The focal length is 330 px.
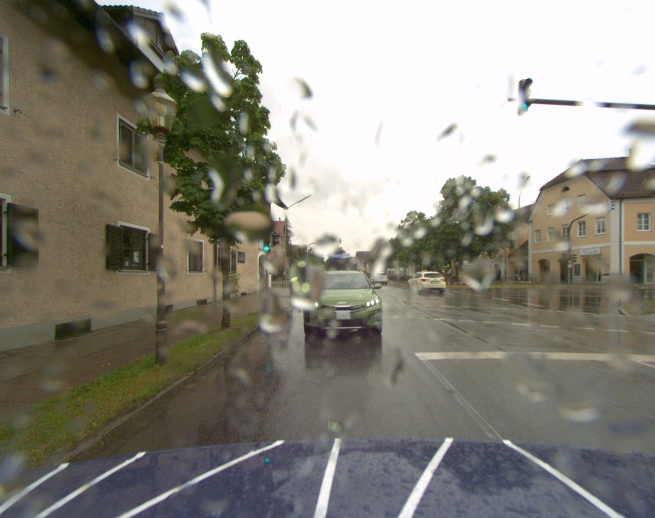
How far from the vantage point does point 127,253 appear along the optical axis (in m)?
9.49

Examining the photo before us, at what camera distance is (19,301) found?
639 centimetres

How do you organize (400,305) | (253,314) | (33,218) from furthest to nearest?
1. (400,305)
2. (253,314)
3. (33,218)

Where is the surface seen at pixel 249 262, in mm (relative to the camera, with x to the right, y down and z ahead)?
(-4658, 265, 20060)

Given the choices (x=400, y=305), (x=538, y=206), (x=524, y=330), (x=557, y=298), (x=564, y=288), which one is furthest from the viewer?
(x=538, y=206)

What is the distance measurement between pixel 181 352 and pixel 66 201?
14.3 feet

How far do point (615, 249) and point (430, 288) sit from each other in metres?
22.2

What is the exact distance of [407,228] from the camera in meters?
69.0

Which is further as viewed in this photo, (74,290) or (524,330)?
(524,330)

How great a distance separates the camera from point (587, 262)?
34.5 meters

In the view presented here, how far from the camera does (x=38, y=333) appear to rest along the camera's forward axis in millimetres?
6709

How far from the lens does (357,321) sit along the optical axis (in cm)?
696

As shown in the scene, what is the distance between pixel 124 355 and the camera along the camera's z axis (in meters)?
6.45

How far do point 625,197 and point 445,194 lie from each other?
54.7 feet

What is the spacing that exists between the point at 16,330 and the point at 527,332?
11285 millimetres

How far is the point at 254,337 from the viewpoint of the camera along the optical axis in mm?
8171

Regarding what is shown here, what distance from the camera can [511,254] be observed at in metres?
46.2

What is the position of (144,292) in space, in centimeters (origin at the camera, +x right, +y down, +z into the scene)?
(-548, 101, 1007)

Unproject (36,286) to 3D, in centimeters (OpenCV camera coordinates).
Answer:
(-578, 58, 676)

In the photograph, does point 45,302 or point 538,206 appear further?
point 538,206

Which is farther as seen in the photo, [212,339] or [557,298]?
[557,298]

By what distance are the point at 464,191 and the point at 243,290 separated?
30.0m

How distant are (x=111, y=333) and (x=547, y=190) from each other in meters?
44.9
